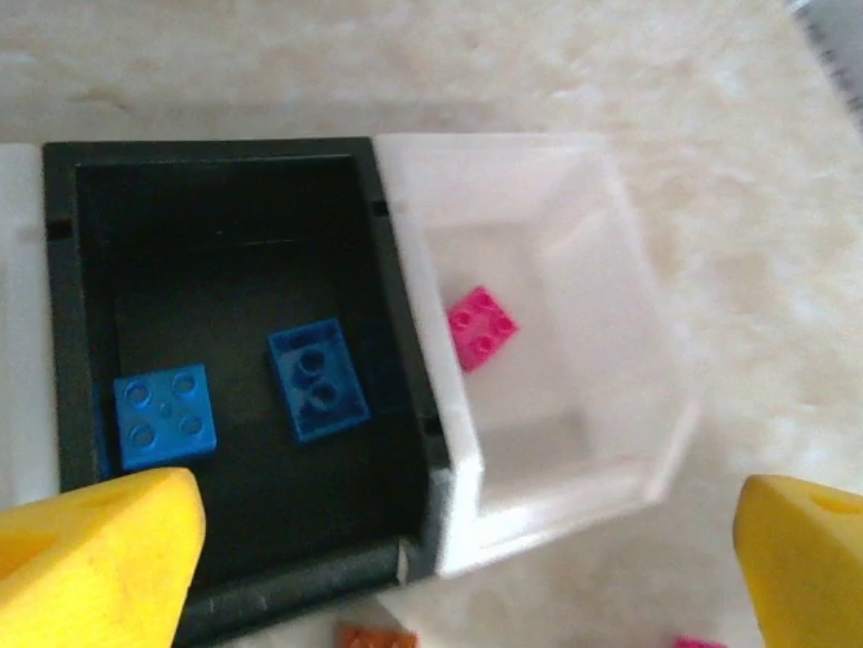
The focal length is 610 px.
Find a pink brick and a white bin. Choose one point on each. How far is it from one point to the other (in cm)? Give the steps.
Pink brick: pixel (481, 327), depth ≈ 30.7 cm
White bin: pixel (571, 430), depth ≈ 32.8 cm
Difference in the image plane ≈ 7.6 cm
Depth difference = 32.8 - 30.7 = 2.1 cm
Distance = sqrt(difference in the image plane^2 + depth difference^2) = sqrt(7.6^2 + 2.1^2) = 7.9 cm
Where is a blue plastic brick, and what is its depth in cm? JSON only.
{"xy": [161, 407], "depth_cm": 22.4}
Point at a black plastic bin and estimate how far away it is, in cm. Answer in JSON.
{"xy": [192, 249], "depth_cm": 28.8}
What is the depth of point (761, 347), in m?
0.403
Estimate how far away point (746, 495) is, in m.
0.092
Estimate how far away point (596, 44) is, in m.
0.457
